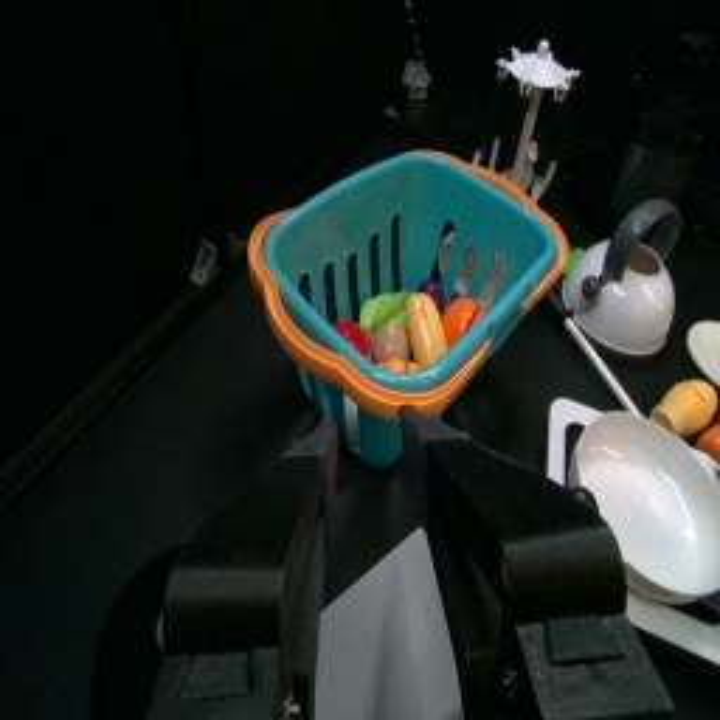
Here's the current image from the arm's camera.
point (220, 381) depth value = 45.9 centimeters.
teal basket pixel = (395, 240)
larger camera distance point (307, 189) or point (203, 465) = Point (307, 189).
